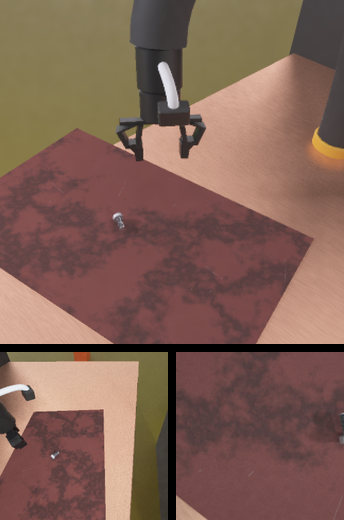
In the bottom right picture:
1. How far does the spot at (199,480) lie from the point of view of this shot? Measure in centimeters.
Around 19.2 cm
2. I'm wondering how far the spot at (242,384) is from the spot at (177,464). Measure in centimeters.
Around 10.6 cm
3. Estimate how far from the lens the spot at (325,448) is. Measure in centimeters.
Around 18.3 cm
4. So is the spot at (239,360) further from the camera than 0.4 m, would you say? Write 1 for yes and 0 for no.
0
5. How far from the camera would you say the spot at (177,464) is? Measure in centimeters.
Around 19.3 cm
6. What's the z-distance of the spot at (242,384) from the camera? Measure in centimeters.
Around 18.6 cm
